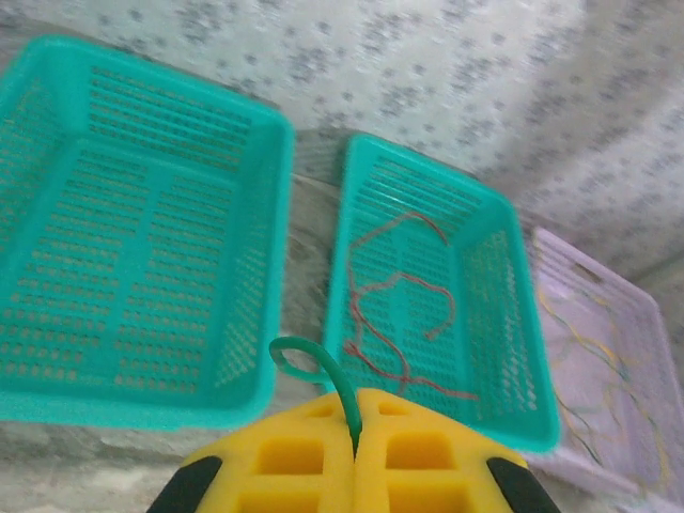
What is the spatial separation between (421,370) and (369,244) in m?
0.18

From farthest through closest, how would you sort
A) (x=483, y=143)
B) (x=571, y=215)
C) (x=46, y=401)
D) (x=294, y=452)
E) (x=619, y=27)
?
(x=571, y=215)
(x=483, y=143)
(x=619, y=27)
(x=46, y=401)
(x=294, y=452)

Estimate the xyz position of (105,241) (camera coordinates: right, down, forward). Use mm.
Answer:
(-247, -17, 425)

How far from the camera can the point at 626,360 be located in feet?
2.17

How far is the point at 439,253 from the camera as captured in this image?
2.074ft

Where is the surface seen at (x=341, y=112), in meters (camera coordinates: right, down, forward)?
(-0.007, -0.177, 0.515)

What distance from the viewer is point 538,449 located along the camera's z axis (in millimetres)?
396

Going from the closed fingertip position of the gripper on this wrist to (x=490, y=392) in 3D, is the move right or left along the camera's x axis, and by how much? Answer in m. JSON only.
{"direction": "right", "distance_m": 0.168}

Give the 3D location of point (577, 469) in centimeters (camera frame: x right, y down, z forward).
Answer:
(25.8, 23.8, 46.5)

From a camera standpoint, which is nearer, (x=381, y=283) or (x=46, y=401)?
(x=46, y=401)

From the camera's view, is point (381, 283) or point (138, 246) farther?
point (381, 283)

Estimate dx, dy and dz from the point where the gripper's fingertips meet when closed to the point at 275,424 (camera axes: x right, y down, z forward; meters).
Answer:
(-0.014, -0.005, -0.019)

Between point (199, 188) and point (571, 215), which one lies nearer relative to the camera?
point (199, 188)

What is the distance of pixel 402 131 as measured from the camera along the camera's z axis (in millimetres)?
542

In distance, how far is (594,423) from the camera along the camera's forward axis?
586 millimetres

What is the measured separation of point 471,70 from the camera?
47.1cm

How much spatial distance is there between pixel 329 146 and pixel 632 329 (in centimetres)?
57.3

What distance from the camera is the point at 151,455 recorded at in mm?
350

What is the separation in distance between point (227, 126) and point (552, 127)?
1.344ft

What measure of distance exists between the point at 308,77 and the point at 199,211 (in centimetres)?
19.8

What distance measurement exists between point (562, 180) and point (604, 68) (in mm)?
182

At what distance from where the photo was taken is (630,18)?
1.404ft

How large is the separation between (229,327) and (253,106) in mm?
248

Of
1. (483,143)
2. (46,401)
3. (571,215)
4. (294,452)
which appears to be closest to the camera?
(294,452)

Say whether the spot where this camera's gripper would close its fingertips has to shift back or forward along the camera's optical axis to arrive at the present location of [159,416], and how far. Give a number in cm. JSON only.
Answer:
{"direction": "forward", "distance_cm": 18.1}

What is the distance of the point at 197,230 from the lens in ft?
1.56

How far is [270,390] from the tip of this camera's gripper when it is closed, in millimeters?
241
